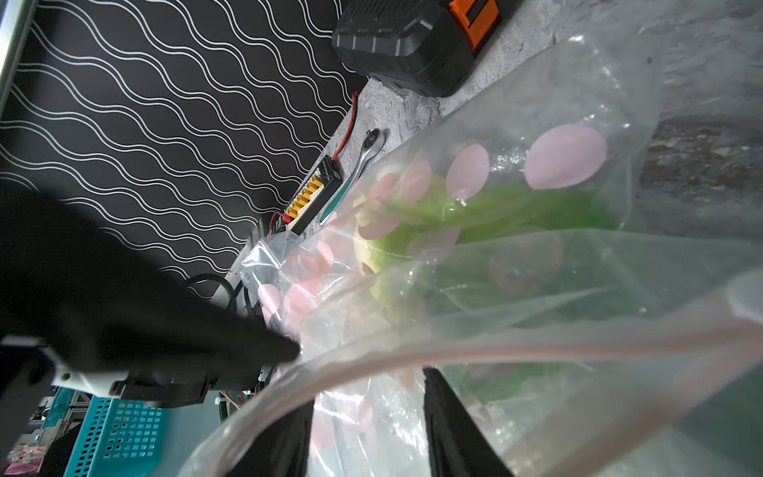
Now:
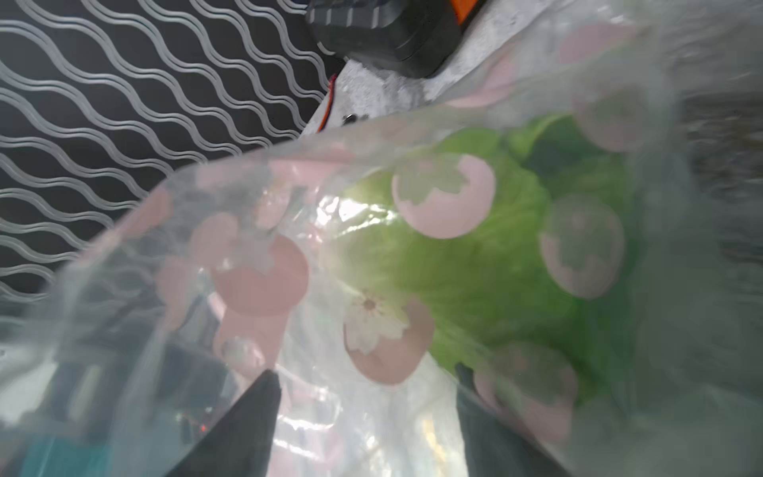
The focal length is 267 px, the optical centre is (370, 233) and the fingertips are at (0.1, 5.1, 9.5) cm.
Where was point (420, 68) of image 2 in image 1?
[437, 89]
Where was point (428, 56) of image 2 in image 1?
[444, 79]
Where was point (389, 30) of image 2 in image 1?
[410, 58]
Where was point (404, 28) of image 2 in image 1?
[423, 56]
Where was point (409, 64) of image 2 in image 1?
[427, 85]
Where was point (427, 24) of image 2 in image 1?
[443, 52]
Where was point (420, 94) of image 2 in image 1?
[437, 110]
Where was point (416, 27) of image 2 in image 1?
[434, 55]
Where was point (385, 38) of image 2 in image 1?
[406, 64]
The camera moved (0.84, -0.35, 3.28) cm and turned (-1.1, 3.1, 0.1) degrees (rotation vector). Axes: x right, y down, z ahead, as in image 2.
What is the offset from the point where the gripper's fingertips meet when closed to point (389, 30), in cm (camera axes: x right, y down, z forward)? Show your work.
In image 1: (410, 58)
Lens distortion: small
Without the rotation = (410, 58) rotated by (1.1, -3.1, -0.1) degrees = (395, 52)
Parallax in y = 52 - 30 = 22 px
Pixels from centre = 52 - 233 = -181 px
Depth = (focal length * move down - pixels from centre * move ahead) / parallax = (267 * (-0.35) - (-181) * 3.28) / 22 = (-93.45 - (-593.68)) / 22 = 500.23 / 22 = 22.7 cm
Right of the camera ~ 1.6 cm
Down from the camera ~ -16.1 cm
Offset = (right, down, depth) - fingertips = (1.6, -16.1, 22.7) - (0.1, 5.1, 9.5) = (1.5, -21.2, 13.2) cm
Between the fingers? no
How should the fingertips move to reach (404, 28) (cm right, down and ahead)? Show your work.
In image 1: (423, 56)
Lens distortion: small
Without the rotation = (423, 56) rotated by (1.1, -3.1, -0.1) degrees = (408, 50)
Parallax in y = 50 - 28 = 22 px
Pixels from centre = 50 - 233 = -183 px
Depth = (focal length * move down - pixels from centre * move ahead) / parallax = (267 * (-0.35) - (-183) * 3.28) / 22 = (-93.45 - (-600.24)) / 22 = 506.79 / 22 = 23.0 cm
Right of the camera ~ 3.0 cm
Down from the camera ~ -16.5 cm
Offset = (right, down, depth) - fingertips = (3.0, -16.5, 23.0) - (0.1, 5.1, 9.5) = (2.9, -21.6, 13.5) cm
Between the fingers? no
